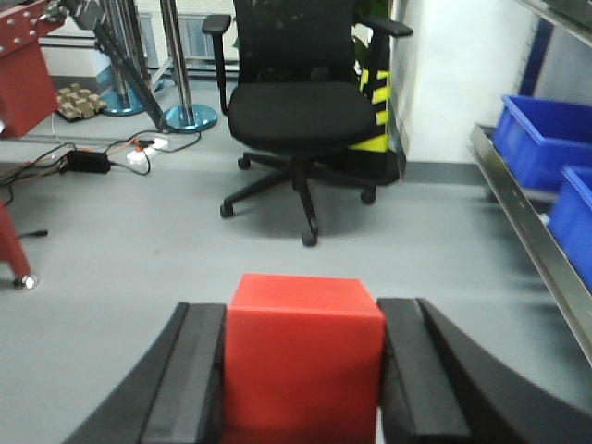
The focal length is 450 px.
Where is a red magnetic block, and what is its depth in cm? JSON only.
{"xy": [302, 355], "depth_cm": 9.5}
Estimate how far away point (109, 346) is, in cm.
126.8
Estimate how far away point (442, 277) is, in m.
1.503
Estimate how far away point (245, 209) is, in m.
1.819
